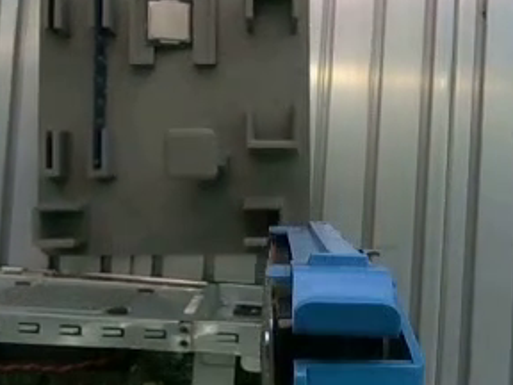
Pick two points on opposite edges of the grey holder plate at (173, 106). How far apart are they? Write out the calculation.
Real span ≈ 20.8 cm
Edge pixels: (39, 120), (311, 126)
Span in pixels = √((311 − 39)² + (126 − 120)²) = 272 px
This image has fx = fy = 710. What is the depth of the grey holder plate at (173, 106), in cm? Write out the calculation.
Distance = focal length × real span / span in pixels = 710 × 20.8 / 272 = 54.3 cm
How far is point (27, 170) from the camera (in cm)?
54.7
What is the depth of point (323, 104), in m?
0.55
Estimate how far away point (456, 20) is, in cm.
55.6
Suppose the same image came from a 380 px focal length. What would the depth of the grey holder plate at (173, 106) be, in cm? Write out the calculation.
Distance = focal length × real span / span in pixels = 380 × 20.8 / 272 = 29.1 cm
